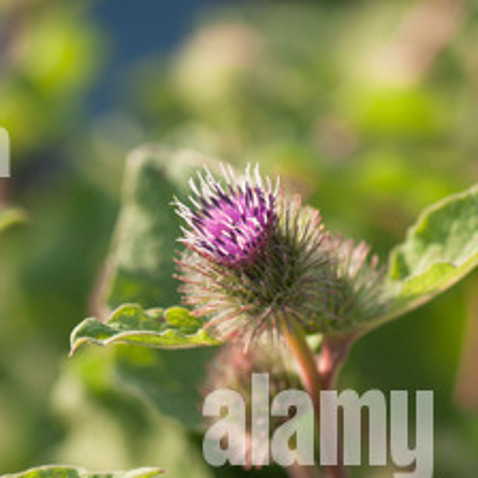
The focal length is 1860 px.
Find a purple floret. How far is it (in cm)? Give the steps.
Position in the image: (233, 222)
Edge pixels: (203, 252), (265, 190)
Size in pixels = √((265 − 203)² + (252 − 190)²) = 88 px
Real size ≈ 1.1 cm
Depth = focal length × real size ÷ size in pixels = 1860 × 1.1 ÷ 88 = 23.3 cm
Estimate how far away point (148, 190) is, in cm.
27.6
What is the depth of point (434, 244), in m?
0.251
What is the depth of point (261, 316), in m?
0.235
